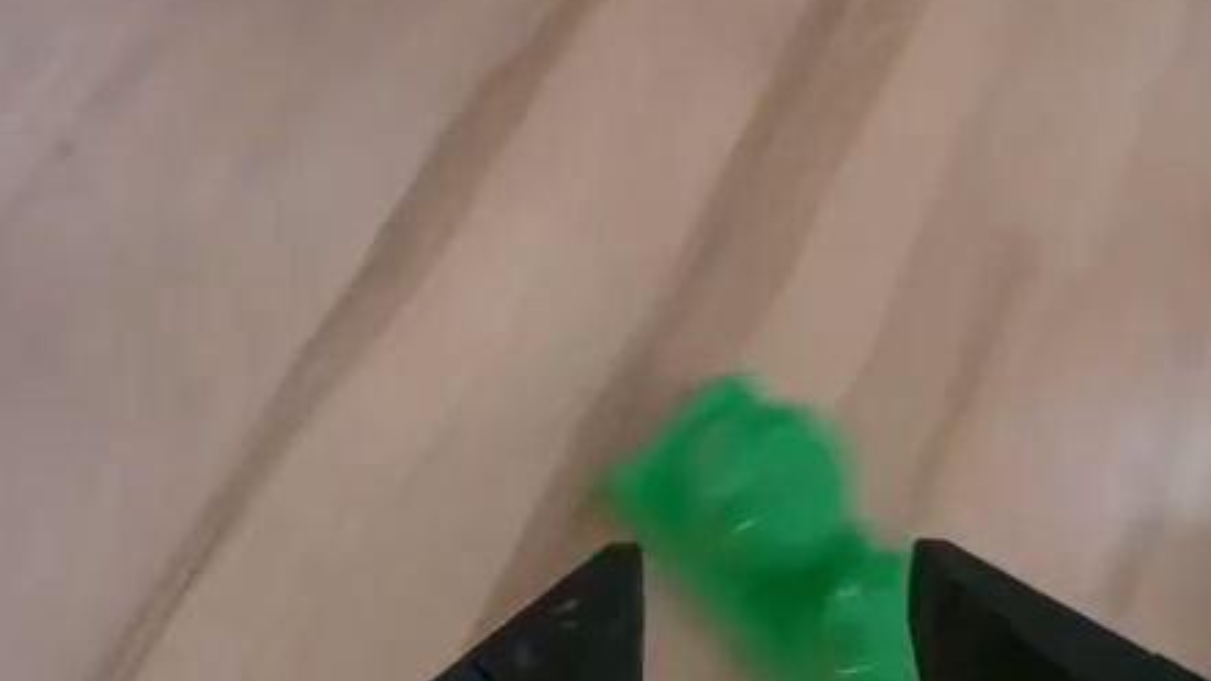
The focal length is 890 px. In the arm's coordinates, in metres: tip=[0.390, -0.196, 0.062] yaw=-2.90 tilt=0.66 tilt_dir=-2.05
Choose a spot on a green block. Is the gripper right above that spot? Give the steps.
Green block: at (770, 556)
Where the gripper would land: (590, 581)
Offset right in the image: about 0.020 m
Offset up in the image: about 0.004 m
Image right, in the arm's axes = (cos(yaw), sin(yaw)) = (cos(-2.90), sin(-2.90)) = (-0.971, -0.239)
Image up, in the arm's axes = (-sin(yaw), cos(yaw)) = (0.239, -0.971)
Move = offset right * image right + offset up * image up = 0.020 * (-0.971, -0.239) + 0.004 * (0.239, -0.971) = (-0.018, -0.009) m
New position = tip + move = (0.390, -0.196) + (-0.018, -0.009) = (0.372, -0.205) m
Length of the move = sqrt((-0.018)^2 + (-0.009)^2) = 0.02012 m
Lined up (within 0.02 m)? 0.02012 >= 0.02, so no
